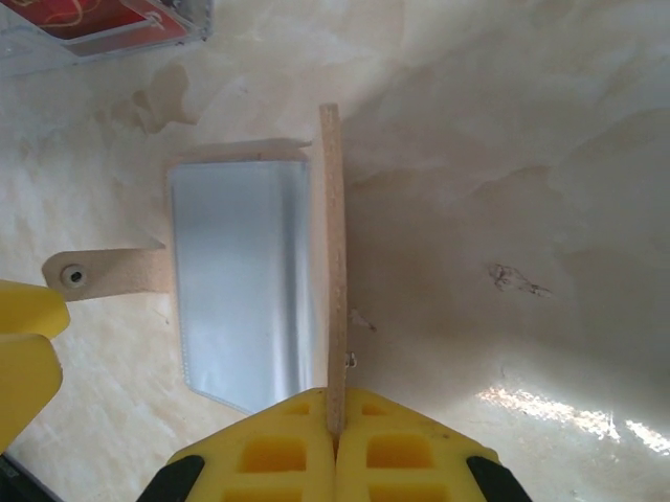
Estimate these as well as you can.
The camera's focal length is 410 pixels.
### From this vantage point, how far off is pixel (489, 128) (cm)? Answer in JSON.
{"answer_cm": 10.8}

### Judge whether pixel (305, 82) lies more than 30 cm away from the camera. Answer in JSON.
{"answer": false}

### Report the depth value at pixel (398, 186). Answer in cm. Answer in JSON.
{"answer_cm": 12.5}

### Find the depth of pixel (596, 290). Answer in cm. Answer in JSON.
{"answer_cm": 10.1}

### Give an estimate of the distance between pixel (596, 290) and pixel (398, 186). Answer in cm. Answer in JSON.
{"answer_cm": 5.9}

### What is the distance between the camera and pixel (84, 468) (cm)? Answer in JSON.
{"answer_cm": 28.2}

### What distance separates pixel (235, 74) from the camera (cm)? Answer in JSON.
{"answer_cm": 15.4}

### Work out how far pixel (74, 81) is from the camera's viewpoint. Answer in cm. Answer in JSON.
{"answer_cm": 21.6}

